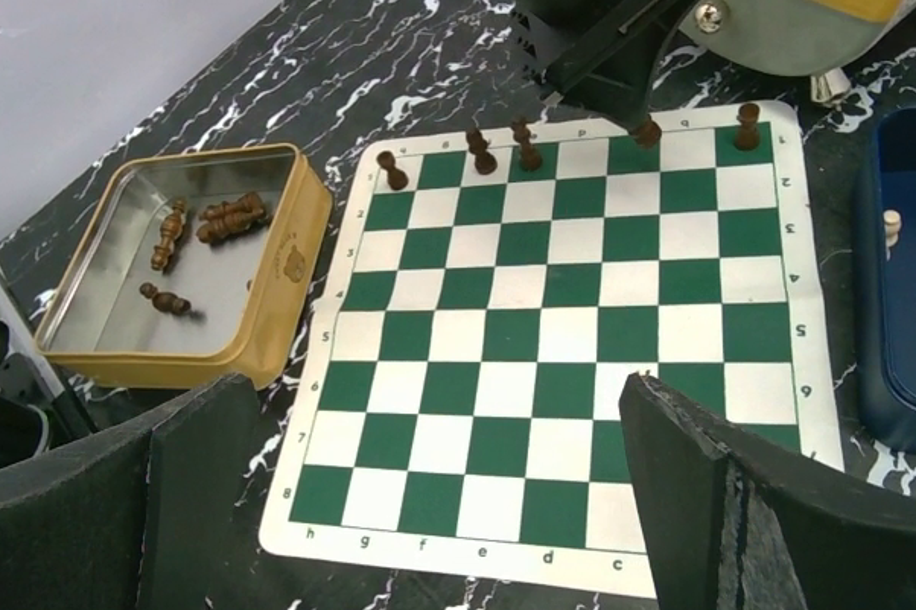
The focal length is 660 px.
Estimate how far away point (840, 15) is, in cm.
37.1
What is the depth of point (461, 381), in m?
0.425
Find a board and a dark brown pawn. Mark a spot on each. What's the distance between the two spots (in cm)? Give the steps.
Board: at (527, 285), depth ~ 44.7 cm
Dark brown pawn: at (397, 178), depth ~ 52.0 cm
Offset across the image ~ 12.9 cm
Depth offset = 52.0 - 44.7 = 7.3 cm
Distance = sqrt(offset across the image**2 + depth offset**2) = sqrt(12.9**2 + 7.3**2) = 14.8 cm
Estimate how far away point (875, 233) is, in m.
0.337
